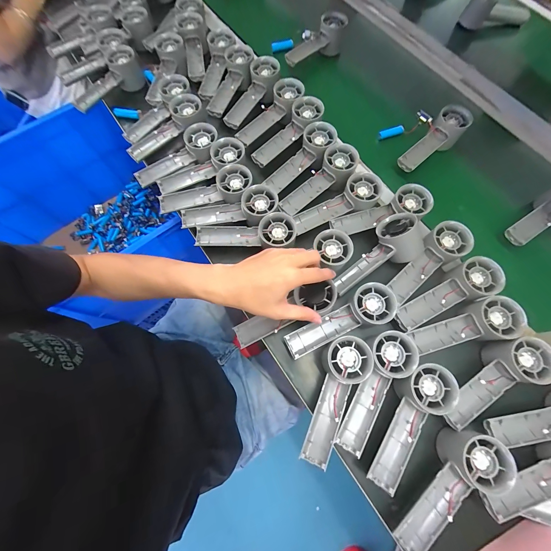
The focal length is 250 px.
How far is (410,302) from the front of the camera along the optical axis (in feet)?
1.203

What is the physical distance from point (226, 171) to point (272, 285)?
0.755ft

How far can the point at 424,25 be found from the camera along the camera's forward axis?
0.747m

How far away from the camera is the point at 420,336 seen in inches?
14.31

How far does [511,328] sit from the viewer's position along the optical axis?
33.8 centimetres

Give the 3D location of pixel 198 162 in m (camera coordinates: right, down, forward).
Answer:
(-0.135, -0.198, 0.442)

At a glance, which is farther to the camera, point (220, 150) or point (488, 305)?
point (220, 150)

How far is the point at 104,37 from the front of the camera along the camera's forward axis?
0.499m

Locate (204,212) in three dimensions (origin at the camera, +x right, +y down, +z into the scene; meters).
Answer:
(-0.117, -0.104, 0.419)

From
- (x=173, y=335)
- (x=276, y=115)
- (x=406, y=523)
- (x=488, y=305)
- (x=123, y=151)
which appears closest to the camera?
(x=406, y=523)

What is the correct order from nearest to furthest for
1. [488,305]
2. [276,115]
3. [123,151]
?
[488,305] < [276,115] < [123,151]

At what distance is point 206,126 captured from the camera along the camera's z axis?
43.4 cm

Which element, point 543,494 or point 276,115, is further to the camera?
point 276,115

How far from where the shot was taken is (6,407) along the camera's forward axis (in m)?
0.261

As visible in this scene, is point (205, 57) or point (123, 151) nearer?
point (205, 57)

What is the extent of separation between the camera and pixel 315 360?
0.366m

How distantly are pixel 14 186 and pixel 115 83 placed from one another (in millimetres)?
478

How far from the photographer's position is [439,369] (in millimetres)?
321

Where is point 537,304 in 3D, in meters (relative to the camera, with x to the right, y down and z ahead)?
(0.864, 0.096, 0.836)

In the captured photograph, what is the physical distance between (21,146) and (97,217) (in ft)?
0.853

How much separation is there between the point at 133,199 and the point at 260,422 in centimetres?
80.4

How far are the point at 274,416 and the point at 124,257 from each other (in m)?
0.399

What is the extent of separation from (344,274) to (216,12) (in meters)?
0.736
